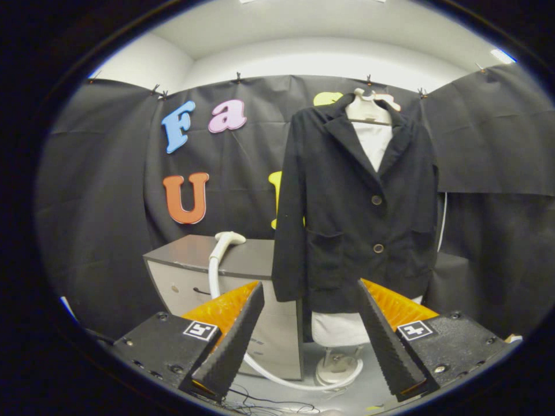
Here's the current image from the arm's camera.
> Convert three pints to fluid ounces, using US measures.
Three US pints equal 48 US fluid ounces.
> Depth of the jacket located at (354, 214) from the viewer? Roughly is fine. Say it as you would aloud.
Thirty-seven centimetres
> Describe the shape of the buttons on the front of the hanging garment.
The buttons are round.
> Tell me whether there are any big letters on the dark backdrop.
Yes, there are.
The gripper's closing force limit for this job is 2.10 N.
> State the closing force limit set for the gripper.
2.10 N
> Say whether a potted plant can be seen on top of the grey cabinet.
No, there is no potted plant on the cabinet.
